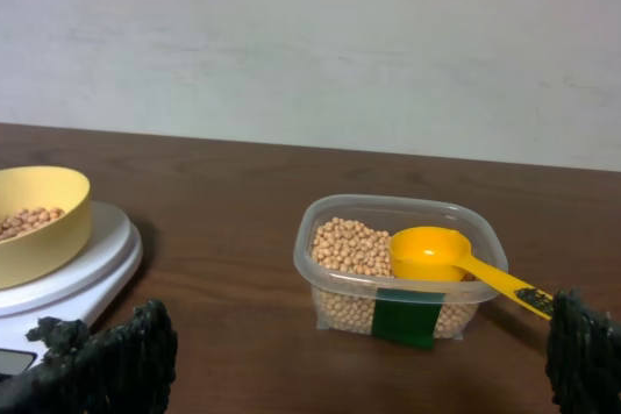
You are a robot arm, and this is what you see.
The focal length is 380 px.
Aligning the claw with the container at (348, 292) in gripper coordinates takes 4 mm left and 91 mm down.
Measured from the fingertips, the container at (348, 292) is 164 mm away.
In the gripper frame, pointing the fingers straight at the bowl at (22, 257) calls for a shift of 224 mm left and 67 mm down.
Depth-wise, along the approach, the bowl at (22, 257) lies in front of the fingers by 140 mm.
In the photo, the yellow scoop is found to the right of the gripper.
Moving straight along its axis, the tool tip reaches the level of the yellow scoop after 180 mm.
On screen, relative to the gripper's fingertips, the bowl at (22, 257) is higher.
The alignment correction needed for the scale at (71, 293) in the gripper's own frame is 215 mm left and 110 mm down.
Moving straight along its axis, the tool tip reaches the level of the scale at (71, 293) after 156 mm.
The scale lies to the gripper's left.
